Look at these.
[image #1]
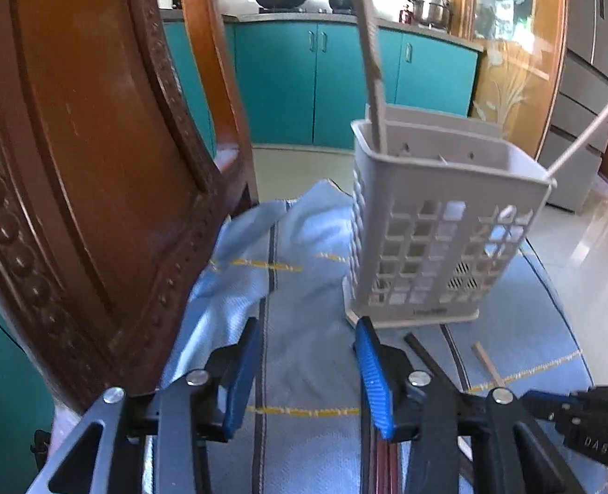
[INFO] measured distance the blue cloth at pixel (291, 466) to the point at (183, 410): 5 in
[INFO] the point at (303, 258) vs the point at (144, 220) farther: the point at (303, 258)
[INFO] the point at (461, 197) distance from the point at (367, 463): 7 in
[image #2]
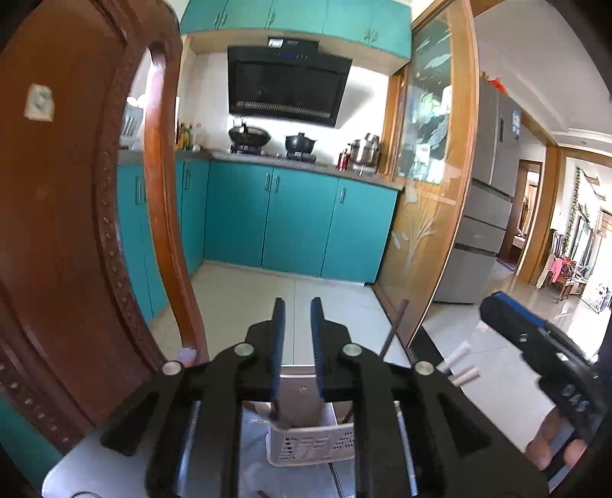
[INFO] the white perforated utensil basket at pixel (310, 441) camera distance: 7 in
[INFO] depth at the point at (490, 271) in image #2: 58 in
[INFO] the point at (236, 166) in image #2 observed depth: 56 in
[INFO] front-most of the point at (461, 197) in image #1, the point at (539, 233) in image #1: the point at (461, 197) in image #1
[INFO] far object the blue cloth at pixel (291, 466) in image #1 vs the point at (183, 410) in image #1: the blue cloth at pixel (291, 466) in image #1
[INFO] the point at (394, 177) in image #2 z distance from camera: 65 in
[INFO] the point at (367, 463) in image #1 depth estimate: 6 in
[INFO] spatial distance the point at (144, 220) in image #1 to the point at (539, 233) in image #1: 65 in
